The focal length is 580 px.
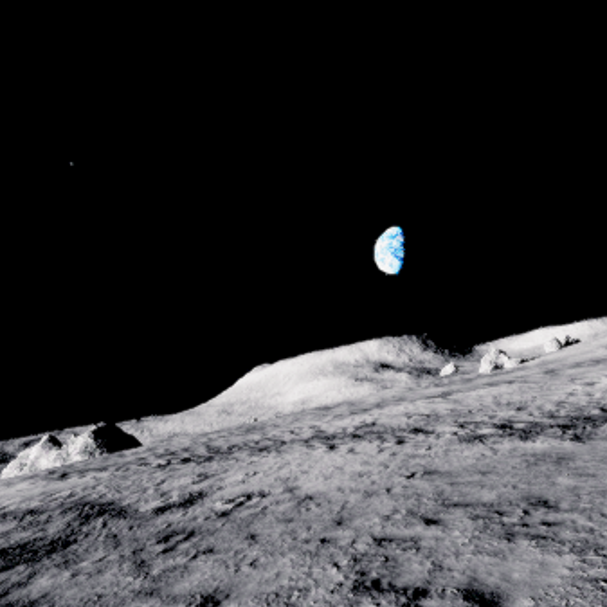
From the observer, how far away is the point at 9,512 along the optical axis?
29.0 m

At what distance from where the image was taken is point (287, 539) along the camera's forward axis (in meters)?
11.3

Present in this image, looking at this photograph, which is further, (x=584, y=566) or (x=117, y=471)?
(x=117, y=471)

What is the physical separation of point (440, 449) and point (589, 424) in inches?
199

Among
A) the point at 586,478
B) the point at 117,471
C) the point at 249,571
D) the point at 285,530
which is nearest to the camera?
the point at 249,571

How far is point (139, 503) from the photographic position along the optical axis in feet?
72.3

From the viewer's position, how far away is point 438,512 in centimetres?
1080

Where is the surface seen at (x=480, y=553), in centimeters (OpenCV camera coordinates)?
(256, 363, 790)

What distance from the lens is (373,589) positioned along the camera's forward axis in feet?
24.4

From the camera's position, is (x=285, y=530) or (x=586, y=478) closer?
(x=586, y=478)

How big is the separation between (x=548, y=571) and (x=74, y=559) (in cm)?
1137

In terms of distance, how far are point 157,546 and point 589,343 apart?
235 ft

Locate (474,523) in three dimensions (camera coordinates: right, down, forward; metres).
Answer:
(2.98, 3.83, 9.51)

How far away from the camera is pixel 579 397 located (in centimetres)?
2655

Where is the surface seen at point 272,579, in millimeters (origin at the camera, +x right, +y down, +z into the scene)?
(-432, 4341, 8925)

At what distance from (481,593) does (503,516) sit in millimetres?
3356

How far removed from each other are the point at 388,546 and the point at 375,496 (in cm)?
455

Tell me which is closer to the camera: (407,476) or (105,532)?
(407,476)

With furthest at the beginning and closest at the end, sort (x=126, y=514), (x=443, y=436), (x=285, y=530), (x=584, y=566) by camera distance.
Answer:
(x=443, y=436)
(x=126, y=514)
(x=285, y=530)
(x=584, y=566)

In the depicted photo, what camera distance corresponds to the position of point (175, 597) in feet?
30.0

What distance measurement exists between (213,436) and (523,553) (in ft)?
224

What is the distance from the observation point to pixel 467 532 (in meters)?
9.08

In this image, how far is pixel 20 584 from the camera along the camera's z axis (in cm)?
1249
